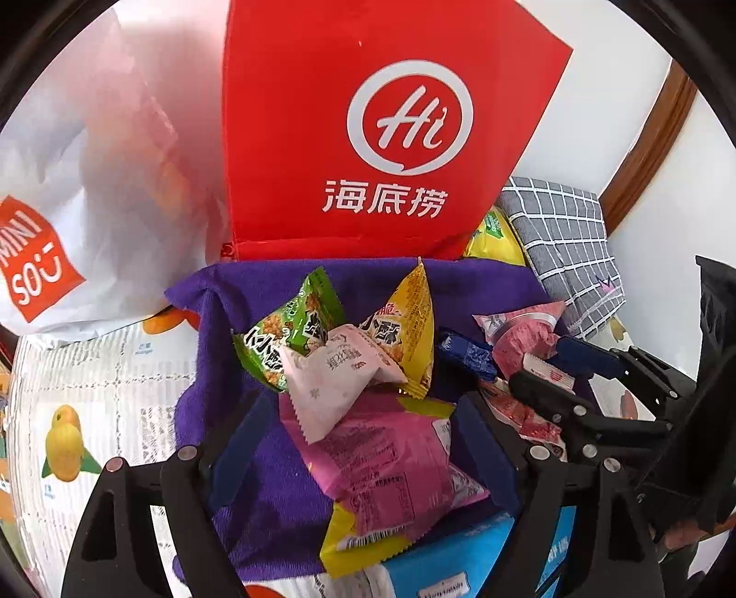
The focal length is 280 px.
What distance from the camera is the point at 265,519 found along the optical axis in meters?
0.127

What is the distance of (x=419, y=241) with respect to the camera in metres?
0.239

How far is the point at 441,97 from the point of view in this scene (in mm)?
127

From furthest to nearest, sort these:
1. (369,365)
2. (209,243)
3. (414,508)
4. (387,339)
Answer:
(209,243) → (387,339) → (369,365) → (414,508)

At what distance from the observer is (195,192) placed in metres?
0.170

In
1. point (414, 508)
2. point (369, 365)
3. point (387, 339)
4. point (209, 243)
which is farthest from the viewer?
point (209, 243)

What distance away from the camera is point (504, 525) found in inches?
4.43

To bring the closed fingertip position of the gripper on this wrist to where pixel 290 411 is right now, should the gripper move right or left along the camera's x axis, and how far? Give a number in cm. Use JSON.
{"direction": "left", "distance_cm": 3.9}

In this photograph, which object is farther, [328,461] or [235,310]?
[235,310]

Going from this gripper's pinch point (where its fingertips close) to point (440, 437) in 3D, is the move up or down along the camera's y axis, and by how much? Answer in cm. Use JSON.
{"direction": "down", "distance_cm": 2.3}

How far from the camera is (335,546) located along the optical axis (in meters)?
0.103

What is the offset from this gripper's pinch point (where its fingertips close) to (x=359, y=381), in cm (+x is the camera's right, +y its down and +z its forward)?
(-0.1, -0.4, 1.0)

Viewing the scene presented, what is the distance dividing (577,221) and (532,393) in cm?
40.1

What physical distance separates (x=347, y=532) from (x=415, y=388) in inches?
3.63

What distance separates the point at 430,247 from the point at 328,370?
0.165 m

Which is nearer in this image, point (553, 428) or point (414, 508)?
point (414, 508)

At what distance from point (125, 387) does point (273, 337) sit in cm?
13.4

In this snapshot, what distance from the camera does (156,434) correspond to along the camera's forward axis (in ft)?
0.476

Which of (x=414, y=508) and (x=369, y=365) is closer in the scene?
(x=414, y=508)

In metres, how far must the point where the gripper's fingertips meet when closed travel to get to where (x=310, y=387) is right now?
0.026

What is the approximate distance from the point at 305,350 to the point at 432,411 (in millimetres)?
79

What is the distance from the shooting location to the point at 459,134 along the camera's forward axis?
153 millimetres

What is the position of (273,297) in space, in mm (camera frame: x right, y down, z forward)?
(-70, -17, 213)

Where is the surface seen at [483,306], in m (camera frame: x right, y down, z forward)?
(0.123, -0.014, 0.272)

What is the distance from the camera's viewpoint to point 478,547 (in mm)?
103

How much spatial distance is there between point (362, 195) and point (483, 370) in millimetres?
152

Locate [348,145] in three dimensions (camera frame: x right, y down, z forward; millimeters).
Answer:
(-9, -106, 148)
